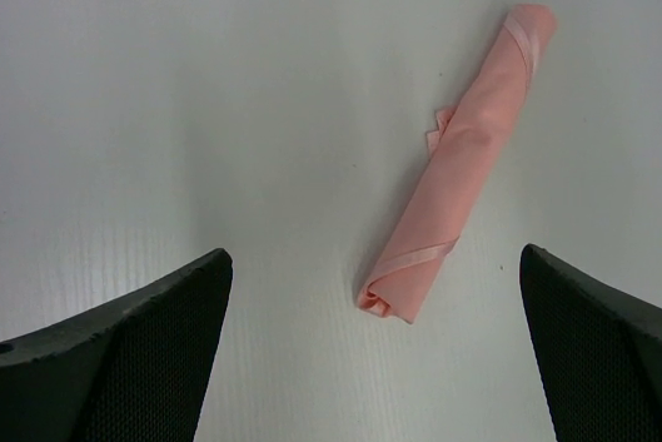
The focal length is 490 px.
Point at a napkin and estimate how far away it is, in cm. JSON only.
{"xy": [463, 164], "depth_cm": 33.8}
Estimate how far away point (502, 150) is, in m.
0.379
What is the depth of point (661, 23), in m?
0.450
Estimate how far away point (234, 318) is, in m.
0.303
